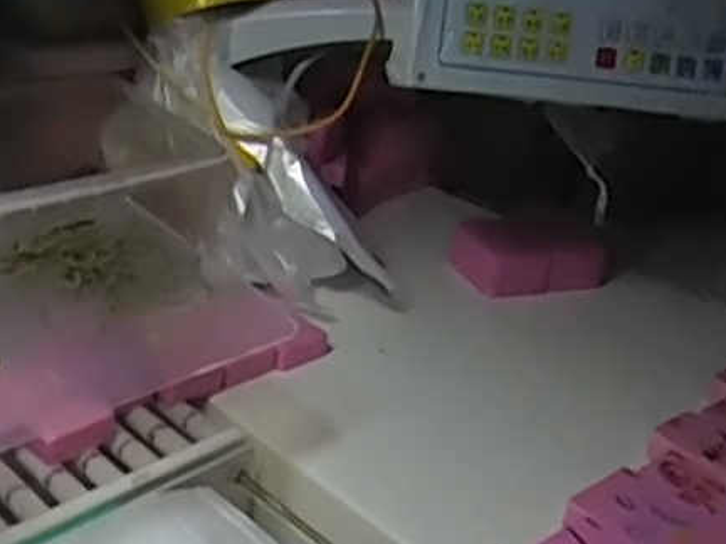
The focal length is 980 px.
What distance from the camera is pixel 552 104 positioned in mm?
622

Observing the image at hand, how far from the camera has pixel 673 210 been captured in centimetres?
86.0

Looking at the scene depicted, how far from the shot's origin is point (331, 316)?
0.733 meters

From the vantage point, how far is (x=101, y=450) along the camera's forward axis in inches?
22.00

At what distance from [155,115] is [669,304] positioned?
0.439 meters

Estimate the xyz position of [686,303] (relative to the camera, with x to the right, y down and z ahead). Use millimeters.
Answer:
(262, 24, 822)

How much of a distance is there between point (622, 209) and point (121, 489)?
1.821 ft

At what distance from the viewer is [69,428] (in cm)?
54.9

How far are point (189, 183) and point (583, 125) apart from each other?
272 mm

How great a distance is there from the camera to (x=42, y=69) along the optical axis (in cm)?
72.3

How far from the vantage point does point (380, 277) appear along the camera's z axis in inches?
29.32

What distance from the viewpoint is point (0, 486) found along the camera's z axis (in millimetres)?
522

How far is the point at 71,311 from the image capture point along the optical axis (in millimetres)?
484

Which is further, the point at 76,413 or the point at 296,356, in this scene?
the point at 296,356

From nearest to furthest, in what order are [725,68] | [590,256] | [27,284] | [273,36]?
[27,284] → [725,68] → [273,36] → [590,256]

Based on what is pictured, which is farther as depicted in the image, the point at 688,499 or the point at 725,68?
the point at 725,68

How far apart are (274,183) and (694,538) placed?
0.359 meters

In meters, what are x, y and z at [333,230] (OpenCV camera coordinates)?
(-0.022, -0.030, 0.716)

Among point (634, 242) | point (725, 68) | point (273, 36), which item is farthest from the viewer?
point (634, 242)

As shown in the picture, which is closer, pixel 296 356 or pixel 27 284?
pixel 27 284

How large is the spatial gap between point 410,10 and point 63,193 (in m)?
0.241

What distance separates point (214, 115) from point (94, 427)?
25.6cm

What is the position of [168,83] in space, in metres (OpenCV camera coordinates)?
(-0.144, -0.140, 0.710)
